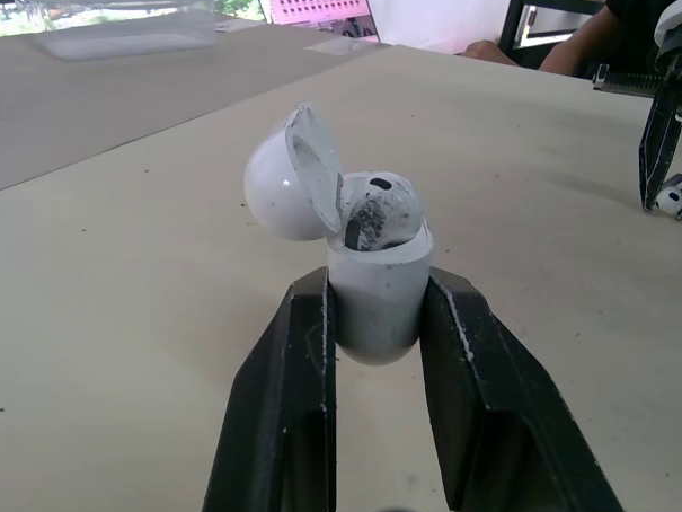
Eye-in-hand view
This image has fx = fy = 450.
What depth does the camera see the white earbud case at (x=377, y=279) at? Answer: 7.6 cm
How far is the point at (x=403, y=115) to the white earbud case at (x=377, y=279)? Answer: 32.4 cm
The point at (x=620, y=38): how much farther than the point at (x=403, y=115)? Answer: 51.9 cm
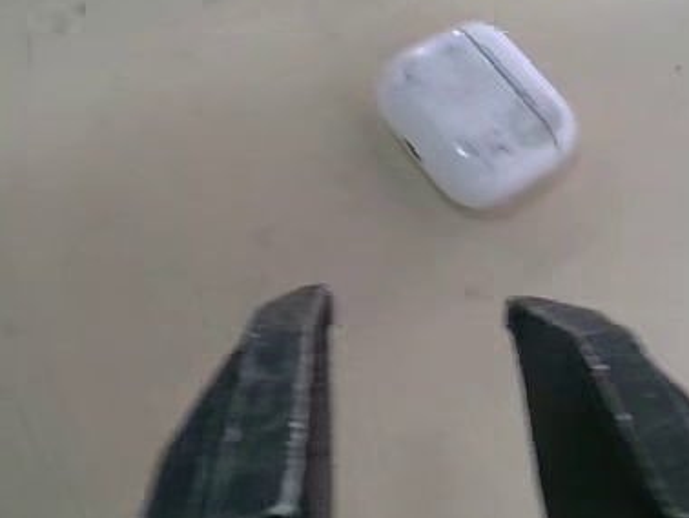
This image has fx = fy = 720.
What depth does the camera see the point at (x=403, y=101) at? Answer: 19.9 cm
How far is the case at (x=476, y=115) to the point at (x=310, y=166)? Answer: 4.8 cm
The point at (x=310, y=166): how much farther than the point at (x=208, y=455)? Answer: 12.9 cm
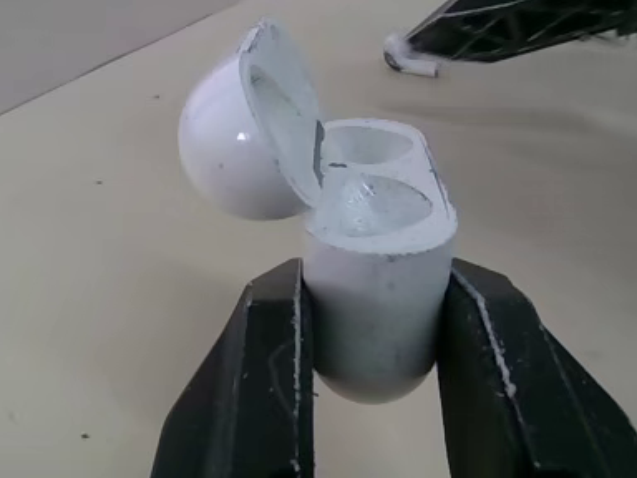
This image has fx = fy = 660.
What depth does the camera see the white earbud case at (x=372, y=256) at? Answer: 7.5 cm
How far is the point at (x=226, y=2) to the white earbud case at (x=372, y=256)? Answer: 32.2 cm
The point at (x=179, y=12): how much farther than the point at (x=316, y=331)? Answer: 26.3 cm
